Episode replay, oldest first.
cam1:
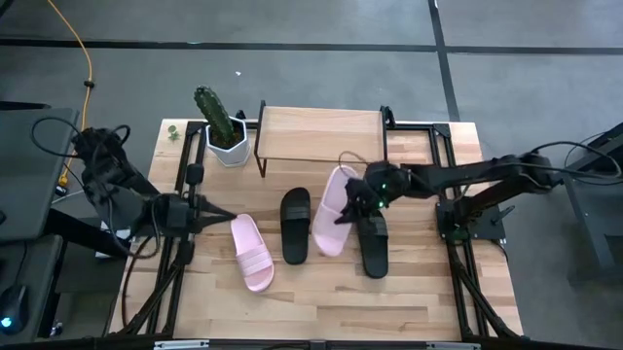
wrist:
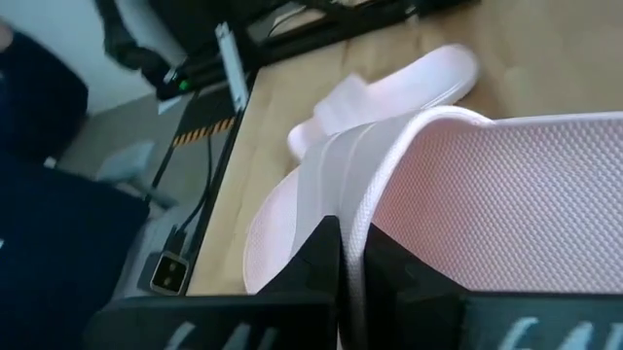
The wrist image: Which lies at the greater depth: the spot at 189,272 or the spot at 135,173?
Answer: spot at 135,173
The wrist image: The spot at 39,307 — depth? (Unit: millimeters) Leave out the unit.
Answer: 581
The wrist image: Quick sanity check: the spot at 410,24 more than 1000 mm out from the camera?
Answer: No.
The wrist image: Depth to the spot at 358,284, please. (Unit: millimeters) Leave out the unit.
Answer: 82
